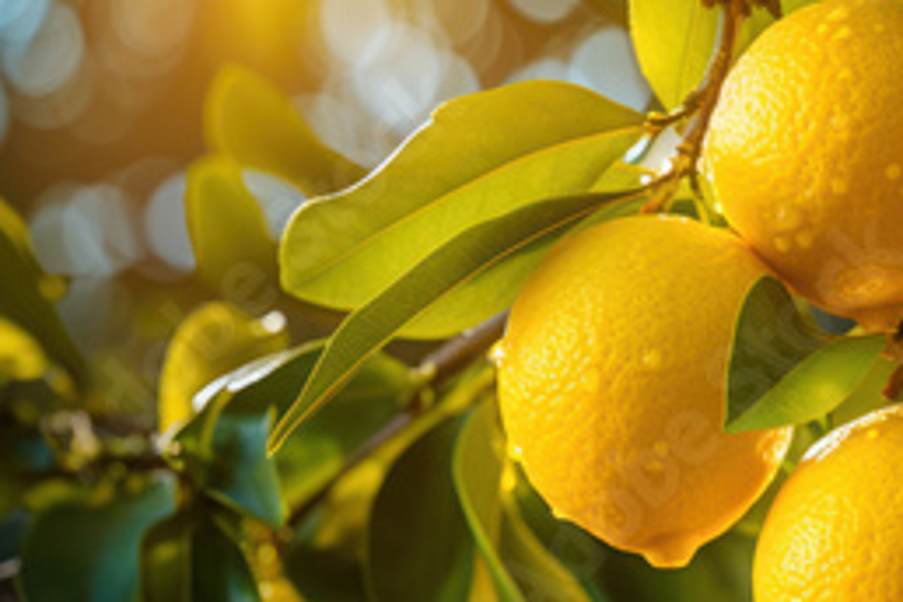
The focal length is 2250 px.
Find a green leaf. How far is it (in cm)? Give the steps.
Location: (453, 190)
Edge pixels: (285, 285), (614, 103)
Apparent span = √((614 − 285)² + (285 − 103)²) = 376 px
Physical span ≈ 8.7 cm
Depth = focal length × physical span / apparent span = 2250 × 8.7 / 376 = 52.1 cm
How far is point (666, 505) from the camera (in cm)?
46.9
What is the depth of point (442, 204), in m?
0.522
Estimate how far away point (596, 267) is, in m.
0.474
